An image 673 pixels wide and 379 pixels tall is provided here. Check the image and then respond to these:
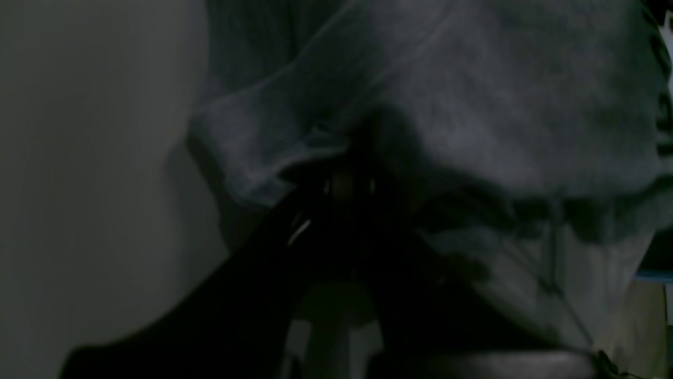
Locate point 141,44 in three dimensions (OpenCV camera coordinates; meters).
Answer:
(-0.065, -0.048, 0.091)

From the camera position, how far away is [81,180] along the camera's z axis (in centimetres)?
8.4

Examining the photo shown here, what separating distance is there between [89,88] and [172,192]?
3.8cm

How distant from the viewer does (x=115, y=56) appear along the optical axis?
0.290 ft

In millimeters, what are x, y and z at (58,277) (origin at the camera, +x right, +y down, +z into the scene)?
(-82, 25, 81)

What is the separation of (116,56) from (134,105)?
15 millimetres

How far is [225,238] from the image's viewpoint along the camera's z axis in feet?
0.335

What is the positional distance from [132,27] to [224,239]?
0.246 feet

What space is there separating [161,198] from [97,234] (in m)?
0.020

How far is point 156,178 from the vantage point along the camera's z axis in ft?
0.307

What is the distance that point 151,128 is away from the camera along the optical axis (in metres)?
0.093

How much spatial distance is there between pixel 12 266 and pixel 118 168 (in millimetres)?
36

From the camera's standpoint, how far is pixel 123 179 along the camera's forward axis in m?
0.089

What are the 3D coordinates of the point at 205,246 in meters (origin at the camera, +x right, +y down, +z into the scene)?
(-0.048, 0.019, 0.100)

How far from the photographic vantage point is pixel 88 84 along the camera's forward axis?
0.278ft

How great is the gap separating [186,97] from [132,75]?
0.053 ft

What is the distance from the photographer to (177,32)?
0.096 m

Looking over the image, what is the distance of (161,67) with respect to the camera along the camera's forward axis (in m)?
0.094
